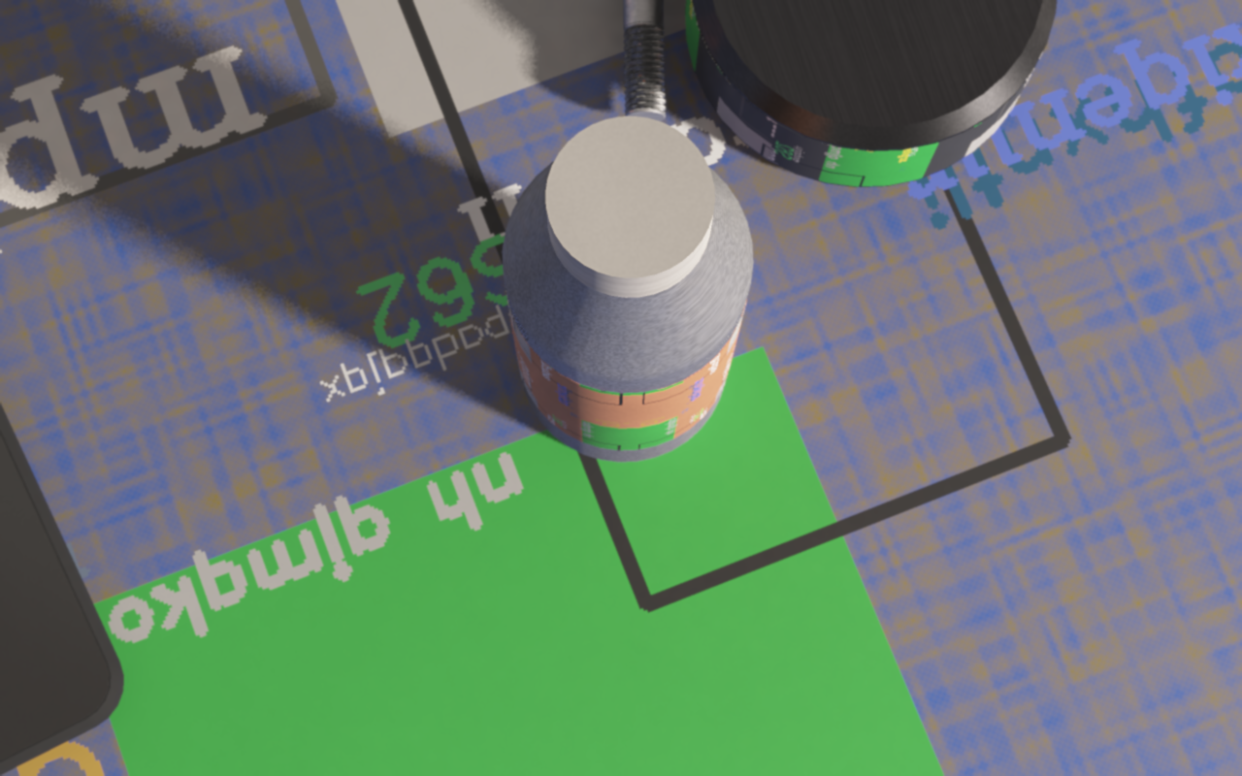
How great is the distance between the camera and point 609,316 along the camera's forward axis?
0.382 m

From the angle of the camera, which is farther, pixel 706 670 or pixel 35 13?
pixel 35 13

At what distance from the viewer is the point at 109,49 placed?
1.647 feet

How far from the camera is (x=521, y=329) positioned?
1.332ft

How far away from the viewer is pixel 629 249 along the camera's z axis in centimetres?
36.2

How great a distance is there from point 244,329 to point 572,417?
92 millimetres

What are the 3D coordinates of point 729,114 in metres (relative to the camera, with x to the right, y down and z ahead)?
(0.026, -0.064, 0.487)

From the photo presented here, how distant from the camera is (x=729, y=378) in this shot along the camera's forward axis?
485mm

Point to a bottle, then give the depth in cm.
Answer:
(626,289), 36.9 cm

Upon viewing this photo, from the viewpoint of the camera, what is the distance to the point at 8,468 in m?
0.471

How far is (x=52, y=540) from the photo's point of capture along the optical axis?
0.468 metres

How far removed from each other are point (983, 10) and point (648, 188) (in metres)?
0.139

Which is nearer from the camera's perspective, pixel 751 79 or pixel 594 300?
pixel 594 300

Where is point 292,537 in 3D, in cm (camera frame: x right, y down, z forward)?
(-7.6, 3.5, 47.6)

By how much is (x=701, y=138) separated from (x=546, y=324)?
0.397 ft

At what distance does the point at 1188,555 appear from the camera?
18.78 inches

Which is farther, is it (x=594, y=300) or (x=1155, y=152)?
(x=1155, y=152)

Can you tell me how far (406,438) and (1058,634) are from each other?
0.515 ft
